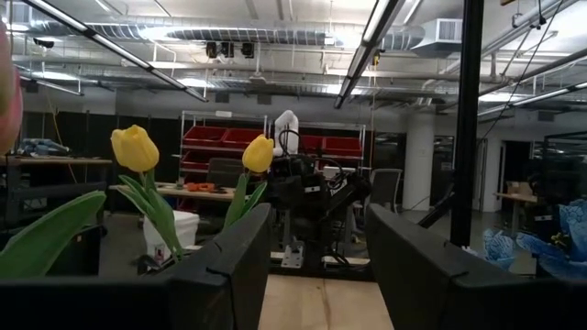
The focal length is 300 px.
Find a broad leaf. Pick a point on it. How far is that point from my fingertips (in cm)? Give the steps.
Where the fingertips would meet: pixel (322, 219), depth ≈ 11.0 cm
Broad leaf: pixel (33, 248), depth ≈ 10.8 cm
Forward = object depth − fingertip depth = 10.8 − 11.0 = -0.2 cm
Right of the fingertips ≈ -10.6 cm
Down from the fingertips ≈ 1.1 cm
Total distance = √(forward² + right² + down²) = √((-0.2)² + (-10.6)² + 1.1²) = 10.7 cm
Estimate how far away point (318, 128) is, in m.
4.560
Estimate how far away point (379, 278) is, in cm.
9.2
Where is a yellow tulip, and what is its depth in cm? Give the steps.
Pixel: (133, 146)
Edge pixels: (129, 127), (141, 172)
Apparent span = √((141 − 129)² + (172 − 127)²) = 47 px
Physical span ≈ 5.6 cm
Distance = focal length × physical span / apparent span = 300 × 5.6 / 47 = 35.7 cm
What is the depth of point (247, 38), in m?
3.770
